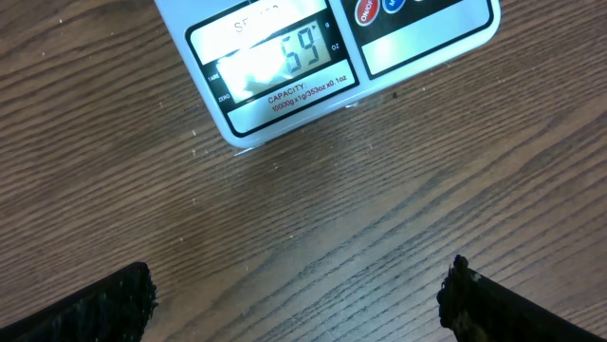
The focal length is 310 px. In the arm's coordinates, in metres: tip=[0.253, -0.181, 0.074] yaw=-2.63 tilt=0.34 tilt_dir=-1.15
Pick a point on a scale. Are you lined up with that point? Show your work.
Scale: at (275, 95)
Spot straight below the gripper: (298, 213)
Offset right in the image ~ -0.012 m
Offset up in the image ~ 0.064 m
Image right, in the arm's axes = (cos(yaw), sin(yaw)) = (cos(-2.63), sin(-2.63)) = (-0.872, -0.490)
Image up, in the arm's axes = (-sin(yaw), cos(yaw)) = (0.490, -0.872)
Move = offset right * image right + offset up * image up = -0.012 * (-0.872, -0.490) + 0.064 * (0.490, -0.872) = (0.042, -0.050) m
Goal = tip + move = (0.253, -0.181) + (0.042, -0.050) = (0.295, -0.231) m
Distance to move = sqrt(0.042**2 + (-0.050)**2) = 0.065 m
Lined up (within 0.02 m)? 0.065 >= 0.02, so no
